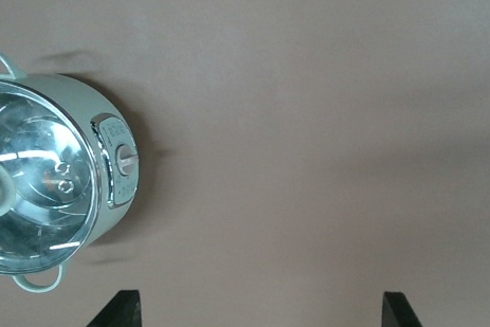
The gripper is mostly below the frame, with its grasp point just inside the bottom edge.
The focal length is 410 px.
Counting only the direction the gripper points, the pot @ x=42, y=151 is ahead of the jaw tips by 33.1 cm.
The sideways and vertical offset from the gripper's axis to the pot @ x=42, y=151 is 28.5 cm to the left and 4.2 cm up.
